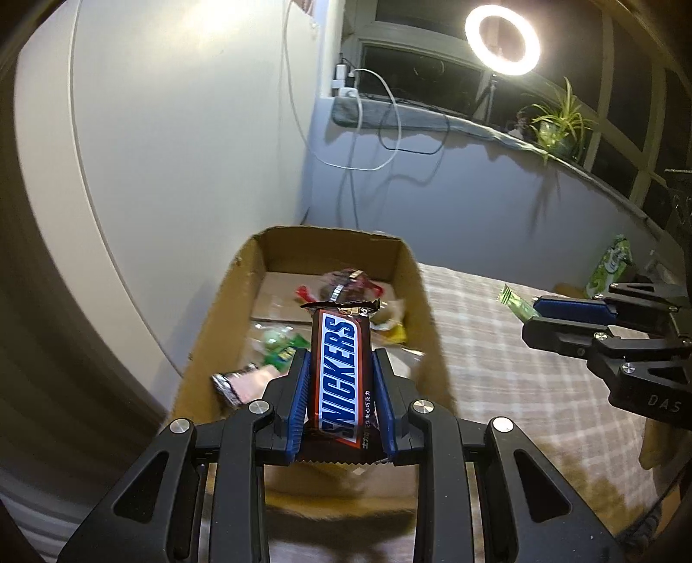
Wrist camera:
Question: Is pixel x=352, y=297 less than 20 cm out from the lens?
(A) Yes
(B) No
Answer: B

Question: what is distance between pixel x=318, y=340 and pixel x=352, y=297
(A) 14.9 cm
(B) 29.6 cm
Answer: A

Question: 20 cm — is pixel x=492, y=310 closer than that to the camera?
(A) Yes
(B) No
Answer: B

